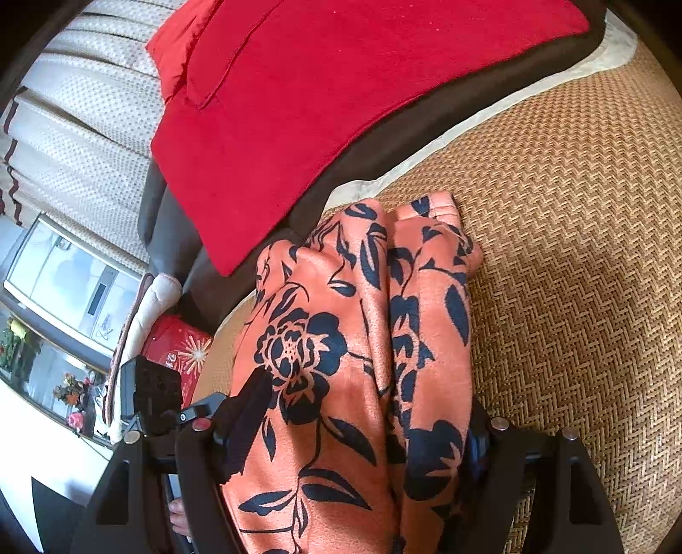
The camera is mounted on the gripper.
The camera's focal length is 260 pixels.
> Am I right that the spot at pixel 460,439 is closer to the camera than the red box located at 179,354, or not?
Yes
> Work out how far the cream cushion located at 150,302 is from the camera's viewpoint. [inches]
Around 23.6in
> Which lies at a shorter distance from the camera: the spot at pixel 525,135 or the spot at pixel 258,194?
The spot at pixel 525,135
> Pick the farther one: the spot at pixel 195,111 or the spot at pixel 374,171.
The spot at pixel 195,111
